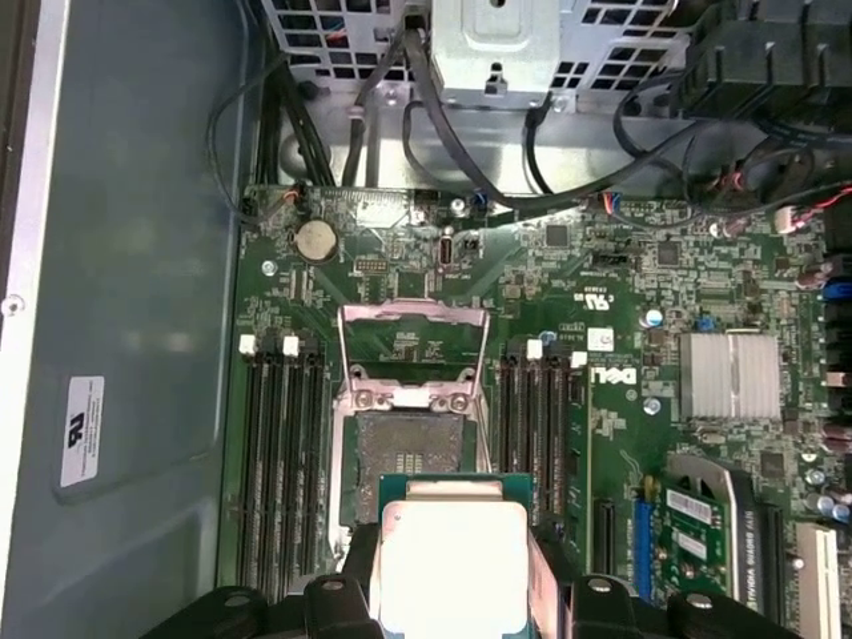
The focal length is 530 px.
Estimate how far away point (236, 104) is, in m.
0.261
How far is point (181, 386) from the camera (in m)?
0.214
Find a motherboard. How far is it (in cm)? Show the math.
Position in the image: (634, 369)
Endpoints: (229, 387), (824, 429)
Span in the image = √((824 − 229)² + (429 − 387)²) = 596 px
Real span ≈ 30.0 cm
Distance = focal length × real span / span in the image = 530 × 30.0 / 596 = 26.7 cm
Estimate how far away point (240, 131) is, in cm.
27.0
